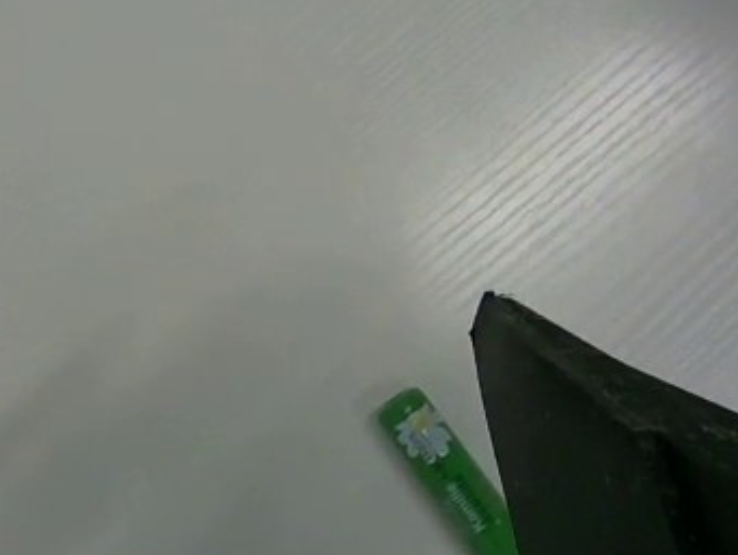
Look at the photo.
Question: Estimate depth: pixel 307,439. Answer in a sentence.
Answer: The estimated depth of pixel 307,439 from the camera is 29.8 centimeters.

Question: Say the depth of pixel 583,143. Answer in a sentence.
Answer: From where the picture was taken, pixel 583,143 is about 29.7 centimeters away.

Question: If you stretched a string from pixel 22,188 straight to pixel 583,143, how long would it be? Tell me briefly.
Answer: From pixel 22,188 to pixel 583,143 it is 20.2 centimeters.

Question: Camera distance of pixel 292,14? Tell me briefly.
Answer: The camera's distance to pixel 292,14 comes out to 29.9 centimeters.

Question: Report the depth value at pixel 22,188. Tell me briefly.
Answer: Along the camera's viewing axis, pixel 22,188 is 30.1 centimeters out.

Question: Tell me the distance from the viewpoint to pixel 428,171. Answer in a sentence.
Answer: Seen from the camera, pixel 428,171 lies at a depth of 29.8 centimeters.

